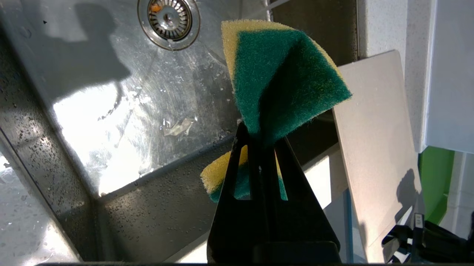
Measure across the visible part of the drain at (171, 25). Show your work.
True size ≈ 10.9 cm
Edge pixels: (141, 25), (199, 25)
Size in pixels = 199 - 141 = 58 px
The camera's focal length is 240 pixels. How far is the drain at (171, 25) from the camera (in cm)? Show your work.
Depth = focal length × true size / size in pixels = 240 × 10.9 / 58 = 45.1 cm
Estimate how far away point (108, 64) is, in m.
0.393
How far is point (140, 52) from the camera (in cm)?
42.0
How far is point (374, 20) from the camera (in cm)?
42.1
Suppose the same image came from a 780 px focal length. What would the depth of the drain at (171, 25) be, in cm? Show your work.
Depth = focal length × true size / size in pixels = 780 × 10.9 / 58 = 146.6 cm
